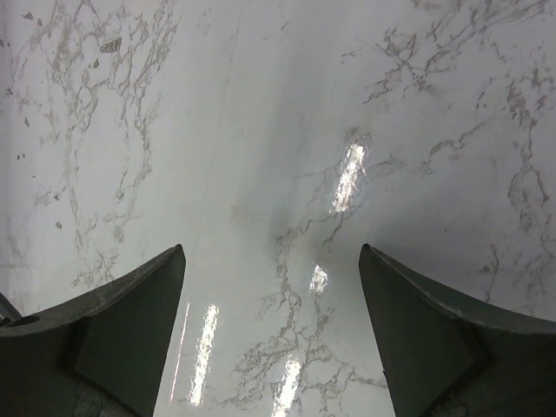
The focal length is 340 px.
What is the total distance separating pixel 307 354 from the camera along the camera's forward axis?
0.18 meters

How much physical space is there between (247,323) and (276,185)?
83mm

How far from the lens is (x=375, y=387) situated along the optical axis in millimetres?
157

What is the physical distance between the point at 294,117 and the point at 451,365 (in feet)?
0.41

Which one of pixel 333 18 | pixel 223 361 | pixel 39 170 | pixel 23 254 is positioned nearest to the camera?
pixel 333 18

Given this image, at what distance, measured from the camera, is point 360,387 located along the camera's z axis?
6.36 inches

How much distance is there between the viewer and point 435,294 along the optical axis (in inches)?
3.61

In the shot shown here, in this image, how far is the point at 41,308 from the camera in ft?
1.14

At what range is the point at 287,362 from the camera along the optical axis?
18.3cm

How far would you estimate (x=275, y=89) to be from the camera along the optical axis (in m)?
0.17

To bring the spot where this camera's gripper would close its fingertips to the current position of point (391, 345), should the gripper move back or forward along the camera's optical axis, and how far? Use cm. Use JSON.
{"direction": "back", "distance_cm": 3.6}

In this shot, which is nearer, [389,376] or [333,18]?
[389,376]

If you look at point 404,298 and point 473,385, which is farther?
point 404,298

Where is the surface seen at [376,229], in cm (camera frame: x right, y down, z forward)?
(4.4, 0.9, 14.9)

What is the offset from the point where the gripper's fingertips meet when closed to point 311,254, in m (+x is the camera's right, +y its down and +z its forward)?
(0.019, 0.002, 0.019)

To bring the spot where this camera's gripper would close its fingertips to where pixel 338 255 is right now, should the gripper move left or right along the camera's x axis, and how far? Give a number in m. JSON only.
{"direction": "right", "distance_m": 0.031}

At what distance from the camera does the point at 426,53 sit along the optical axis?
0.429ft

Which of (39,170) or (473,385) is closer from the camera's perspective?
(473,385)

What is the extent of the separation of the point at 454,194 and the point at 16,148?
39.0 centimetres

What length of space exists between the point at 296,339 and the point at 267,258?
4.5 centimetres

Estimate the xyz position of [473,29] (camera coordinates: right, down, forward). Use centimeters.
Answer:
(7.1, -6.5, 12.2)

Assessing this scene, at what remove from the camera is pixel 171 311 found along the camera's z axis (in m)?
0.13

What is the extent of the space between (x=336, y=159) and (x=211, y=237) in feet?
0.30

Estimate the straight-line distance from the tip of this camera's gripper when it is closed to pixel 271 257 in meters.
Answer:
0.03

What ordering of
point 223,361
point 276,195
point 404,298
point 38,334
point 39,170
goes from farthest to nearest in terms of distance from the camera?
point 39,170 → point 223,361 → point 276,195 → point 404,298 → point 38,334

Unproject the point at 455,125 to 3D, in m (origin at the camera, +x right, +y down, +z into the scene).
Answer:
(0.068, -0.032, 0.128)

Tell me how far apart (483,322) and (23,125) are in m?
0.40
